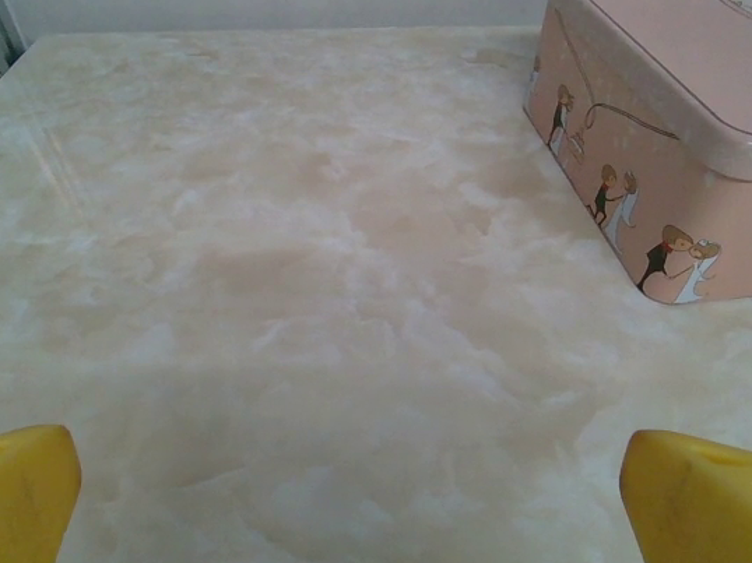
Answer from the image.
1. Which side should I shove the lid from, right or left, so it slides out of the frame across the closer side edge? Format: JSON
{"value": "left"}
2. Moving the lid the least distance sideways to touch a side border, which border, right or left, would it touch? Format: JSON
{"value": "right"}
